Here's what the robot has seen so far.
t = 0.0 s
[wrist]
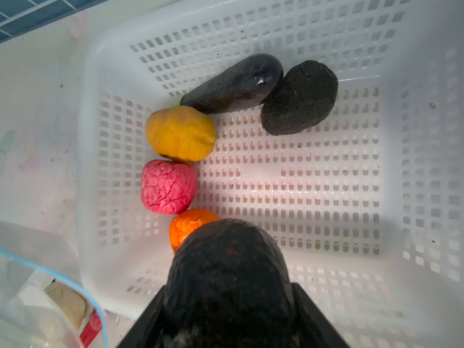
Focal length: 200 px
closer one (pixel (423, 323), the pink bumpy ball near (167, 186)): pixel (423, 323)
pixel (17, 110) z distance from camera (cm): 41.7
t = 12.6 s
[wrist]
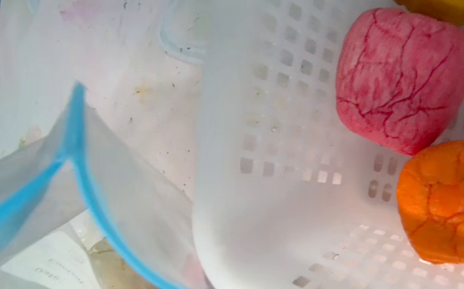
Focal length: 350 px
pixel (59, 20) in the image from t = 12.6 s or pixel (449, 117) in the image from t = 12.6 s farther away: pixel (59, 20) in the image from t = 12.6 s
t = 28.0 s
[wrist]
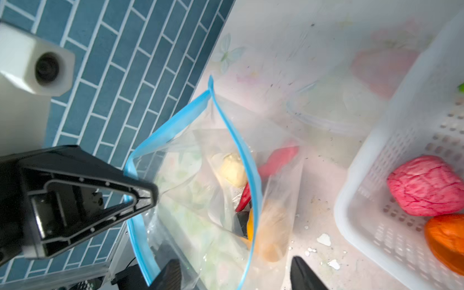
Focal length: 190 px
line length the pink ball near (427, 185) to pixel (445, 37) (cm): 14.6
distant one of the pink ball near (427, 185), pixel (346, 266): pixel (346, 266)
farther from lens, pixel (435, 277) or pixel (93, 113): pixel (93, 113)
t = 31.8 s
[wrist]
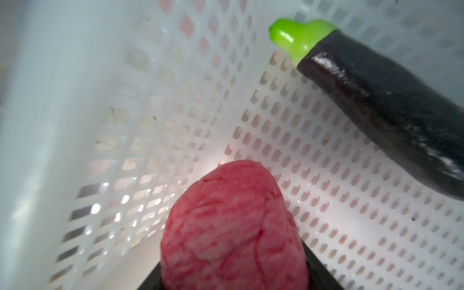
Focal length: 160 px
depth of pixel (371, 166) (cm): 13.9
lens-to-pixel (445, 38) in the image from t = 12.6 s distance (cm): 14.1
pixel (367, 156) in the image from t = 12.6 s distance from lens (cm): 21.7
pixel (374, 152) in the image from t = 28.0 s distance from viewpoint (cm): 21.3
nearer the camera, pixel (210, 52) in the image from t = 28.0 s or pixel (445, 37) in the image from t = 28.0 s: pixel (445, 37) in the image from t = 28.0 s
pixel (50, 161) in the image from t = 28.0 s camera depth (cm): 10.9
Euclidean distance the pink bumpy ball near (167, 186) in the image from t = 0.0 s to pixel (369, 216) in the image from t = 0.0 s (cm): 22.5
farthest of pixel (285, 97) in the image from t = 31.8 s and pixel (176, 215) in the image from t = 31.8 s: pixel (285, 97) in the image from t = 31.8 s
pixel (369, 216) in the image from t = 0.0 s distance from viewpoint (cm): 21.6
